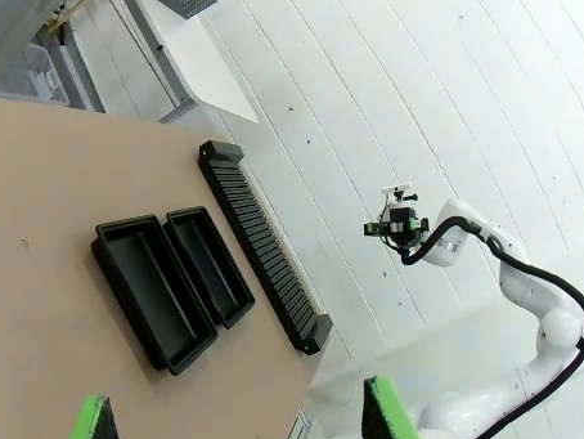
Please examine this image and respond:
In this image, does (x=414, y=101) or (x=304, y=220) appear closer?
(x=414, y=101)

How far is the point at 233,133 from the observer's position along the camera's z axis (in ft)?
6.975

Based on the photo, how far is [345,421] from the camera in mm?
2084

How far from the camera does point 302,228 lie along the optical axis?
208.5 centimetres

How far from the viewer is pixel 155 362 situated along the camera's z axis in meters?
0.493

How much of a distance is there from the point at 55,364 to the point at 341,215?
1727 mm

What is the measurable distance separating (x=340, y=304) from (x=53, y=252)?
173.1 cm

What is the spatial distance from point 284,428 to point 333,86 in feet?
5.234

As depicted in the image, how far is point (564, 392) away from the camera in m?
1.786

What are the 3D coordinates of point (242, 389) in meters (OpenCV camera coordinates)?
(-0.070, 0.247, 0.645)

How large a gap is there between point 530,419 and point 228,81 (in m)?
1.942

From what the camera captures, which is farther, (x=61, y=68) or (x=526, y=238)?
(x=61, y=68)

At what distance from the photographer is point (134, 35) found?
223.7 cm

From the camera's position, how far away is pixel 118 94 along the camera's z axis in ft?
7.528

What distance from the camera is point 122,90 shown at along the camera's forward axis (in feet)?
7.504

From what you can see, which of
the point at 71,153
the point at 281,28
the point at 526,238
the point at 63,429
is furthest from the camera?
the point at 281,28

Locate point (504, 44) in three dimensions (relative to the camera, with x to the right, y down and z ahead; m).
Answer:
(0.926, -0.761, 1.781)

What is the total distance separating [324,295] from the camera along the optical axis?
6.843 feet

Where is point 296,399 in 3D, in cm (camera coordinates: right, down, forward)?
(1.2, 32.2, 79.5)

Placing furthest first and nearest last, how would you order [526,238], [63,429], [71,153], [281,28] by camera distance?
[281,28] > [526,238] > [71,153] > [63,429]

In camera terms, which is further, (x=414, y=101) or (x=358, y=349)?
(x=358, y=349)

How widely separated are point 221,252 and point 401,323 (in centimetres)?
143.6

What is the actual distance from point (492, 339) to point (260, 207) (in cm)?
136.7
